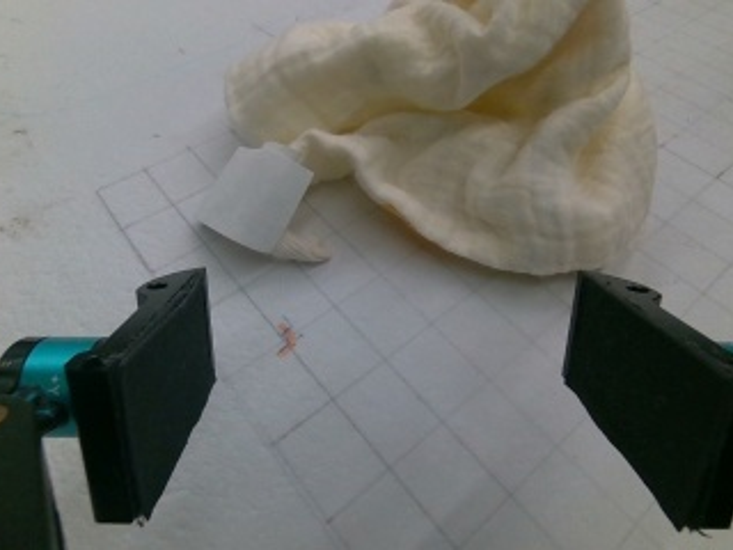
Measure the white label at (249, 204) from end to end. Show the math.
True size ≈ 3.5 cm
Edge pixels: (233, 238), (278, 146)
Size in the image = √((278 − 233)² + (238 − 146)²) = 102 px
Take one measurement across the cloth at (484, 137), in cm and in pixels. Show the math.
True size ≈ 14.5 cm
Edge pixels: (241, 137), (653, 137)
Size in the image = 653 − 241 = 412 px
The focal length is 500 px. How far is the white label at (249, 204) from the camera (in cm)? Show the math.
Depth = focal length × true size ÷ size in the image = 500 × 3.5 ÷ 102 = 17.2 cm
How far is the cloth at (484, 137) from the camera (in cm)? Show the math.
Depth = focal length × true size ÷ size in the image = 500 × 14.5 ÷ 412 = 17.6 cm
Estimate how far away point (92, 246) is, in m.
0.170
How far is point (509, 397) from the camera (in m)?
0.141
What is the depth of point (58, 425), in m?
0.071
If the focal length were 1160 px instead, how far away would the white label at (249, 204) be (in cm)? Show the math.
Depth = focal length × true size ÷ size in the image = 1160 × 3.5 ÷ 102 = 39.8 cm
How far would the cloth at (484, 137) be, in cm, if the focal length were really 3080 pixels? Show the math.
Depth = focal length × true size ÷ size in the image = 3080 × 14.5 ÷ 412 = 108.4 cm
